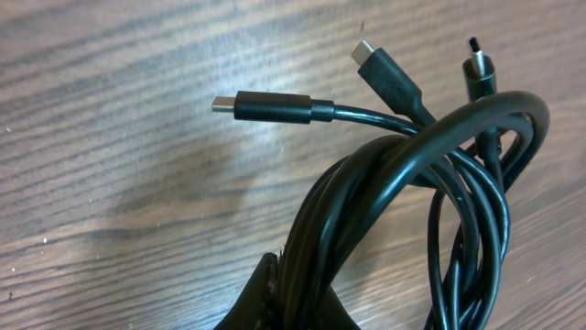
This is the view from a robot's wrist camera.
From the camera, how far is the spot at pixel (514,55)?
About 0.233 m.
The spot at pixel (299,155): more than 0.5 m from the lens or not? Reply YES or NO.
NO.
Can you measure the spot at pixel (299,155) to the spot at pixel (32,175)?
About 0.144 m.
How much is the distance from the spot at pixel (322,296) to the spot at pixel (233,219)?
About 0.121 m.
